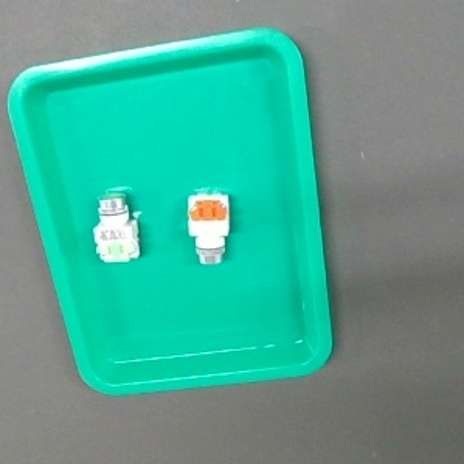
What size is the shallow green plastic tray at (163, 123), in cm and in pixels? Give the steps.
Real size: about 33.4 cm
Edge pixels: (150, 47), (198, 385)
Size in the image = sqrt((198 - 150)^2 + (385 - 47)^2) = 341 px
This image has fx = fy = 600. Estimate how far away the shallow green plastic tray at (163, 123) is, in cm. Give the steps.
Depth = focal length * real size / size in the image = 600 * 33.4 / 341 = 58.8 cm
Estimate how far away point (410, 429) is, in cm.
66.5
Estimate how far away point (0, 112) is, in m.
0.571
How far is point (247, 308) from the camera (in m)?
0.625
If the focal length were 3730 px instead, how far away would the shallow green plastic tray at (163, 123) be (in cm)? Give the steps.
Depth = focal length * real size / size in the image = 3730 * 33.4 / 341 = 365.3 cm
